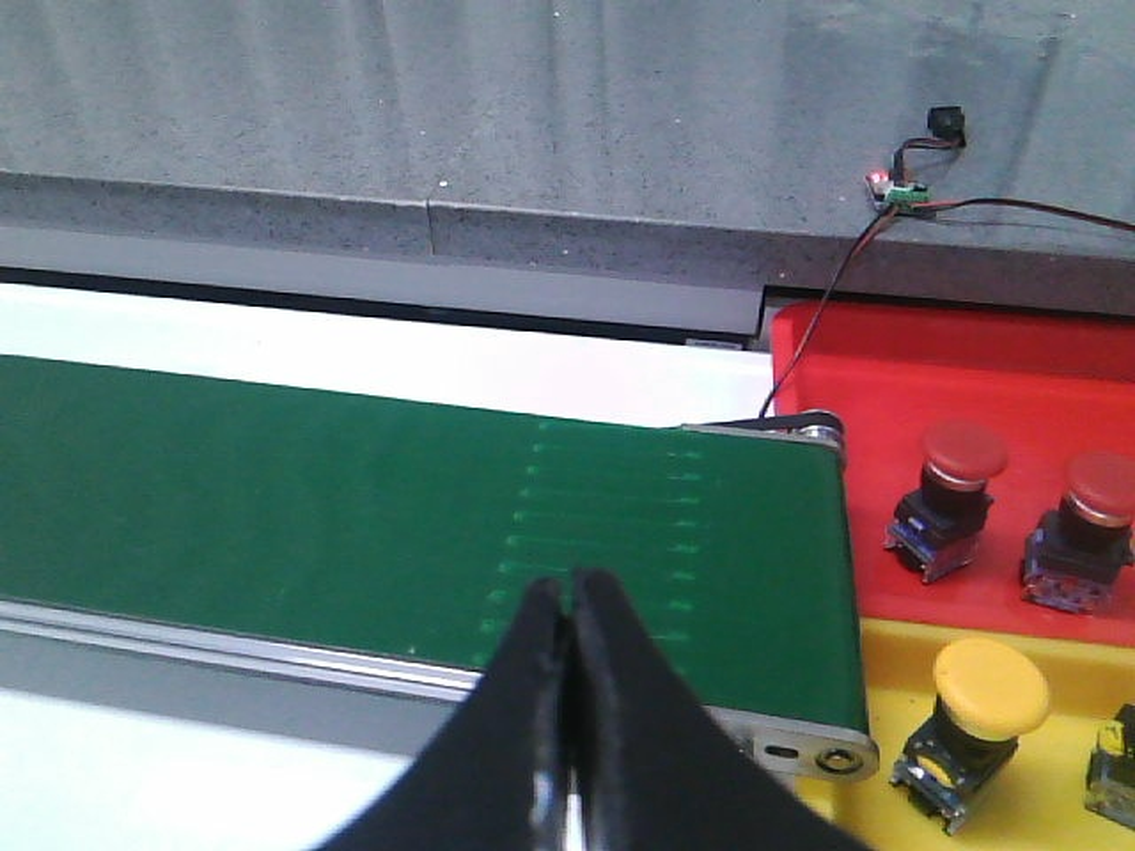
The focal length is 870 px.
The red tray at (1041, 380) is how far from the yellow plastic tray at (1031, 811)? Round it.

0.30 meters

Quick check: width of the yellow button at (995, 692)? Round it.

0.04 meters

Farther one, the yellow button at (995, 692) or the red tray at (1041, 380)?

The red tray

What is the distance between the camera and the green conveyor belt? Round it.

0.38 meters

